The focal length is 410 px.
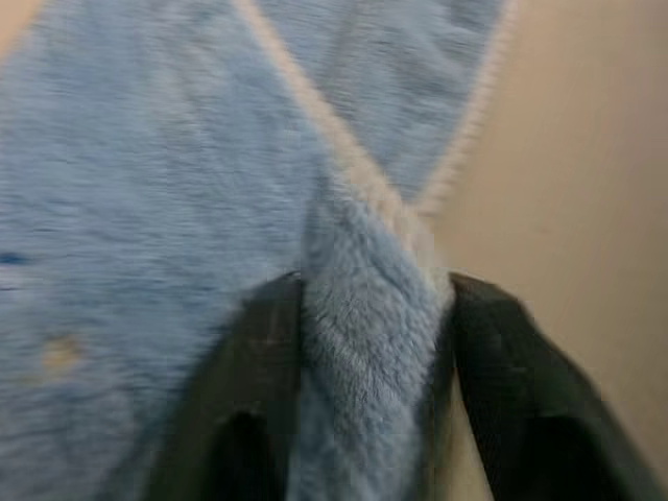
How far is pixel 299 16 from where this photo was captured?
0.13 m

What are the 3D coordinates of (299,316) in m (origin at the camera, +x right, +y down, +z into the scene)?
(-0.007, 0.013, 0.083)

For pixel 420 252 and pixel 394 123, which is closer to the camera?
pixel 420 252

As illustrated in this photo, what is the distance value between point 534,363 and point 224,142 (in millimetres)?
88

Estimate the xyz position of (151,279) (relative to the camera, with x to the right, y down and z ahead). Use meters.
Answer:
(-0.040, 0.006, 0.091)

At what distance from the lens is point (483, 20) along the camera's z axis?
0.513 ft

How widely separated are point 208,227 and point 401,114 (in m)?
0.07

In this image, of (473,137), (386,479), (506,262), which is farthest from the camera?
(473,137)

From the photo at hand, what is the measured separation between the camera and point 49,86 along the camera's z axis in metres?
0.11

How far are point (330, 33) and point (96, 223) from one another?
0.303 feet

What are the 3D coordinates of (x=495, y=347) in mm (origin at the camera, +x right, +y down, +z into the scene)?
(28, 16, 70)

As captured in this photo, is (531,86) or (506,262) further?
(531,86)

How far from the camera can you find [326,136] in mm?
108

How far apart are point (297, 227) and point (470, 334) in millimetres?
46

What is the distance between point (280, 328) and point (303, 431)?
0.078 ft

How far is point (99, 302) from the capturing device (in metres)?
0.09

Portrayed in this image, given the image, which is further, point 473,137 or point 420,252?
point 473,137

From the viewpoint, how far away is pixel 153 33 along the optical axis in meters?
0.12

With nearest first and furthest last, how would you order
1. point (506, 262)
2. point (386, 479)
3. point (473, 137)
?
point (386, 479) < point (506, 262) < point (473, 137)

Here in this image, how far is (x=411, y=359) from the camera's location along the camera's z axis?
3.14 inches

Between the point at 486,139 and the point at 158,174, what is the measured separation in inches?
3.73

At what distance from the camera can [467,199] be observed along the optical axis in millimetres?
108

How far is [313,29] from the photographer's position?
5.16 inches
